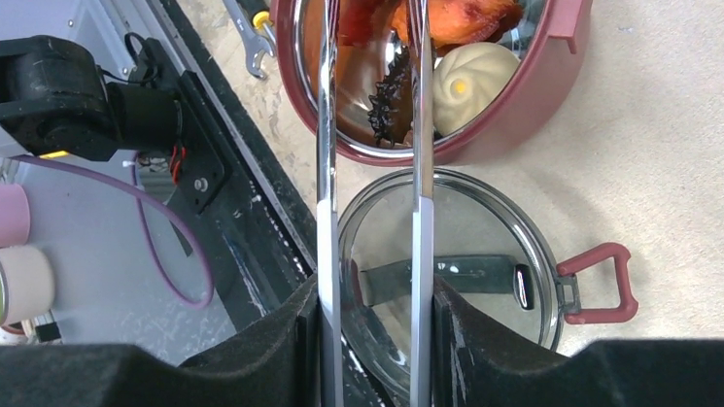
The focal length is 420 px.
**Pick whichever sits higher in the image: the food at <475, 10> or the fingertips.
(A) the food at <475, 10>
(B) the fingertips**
A

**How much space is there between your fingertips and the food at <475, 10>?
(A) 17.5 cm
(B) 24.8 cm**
A

